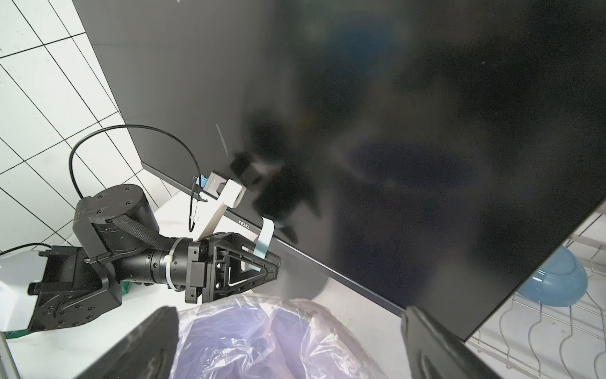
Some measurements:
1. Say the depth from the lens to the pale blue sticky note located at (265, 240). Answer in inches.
It's roughly 13.0 inches from the lens.
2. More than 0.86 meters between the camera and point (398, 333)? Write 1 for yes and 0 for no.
0
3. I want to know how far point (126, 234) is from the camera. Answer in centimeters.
Around 25.1 centimeters.
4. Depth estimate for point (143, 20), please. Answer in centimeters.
Somewhere near 25.1 centimeters.
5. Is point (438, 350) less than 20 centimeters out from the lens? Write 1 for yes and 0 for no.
1
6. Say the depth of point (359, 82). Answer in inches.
6.7 inches from the camera.
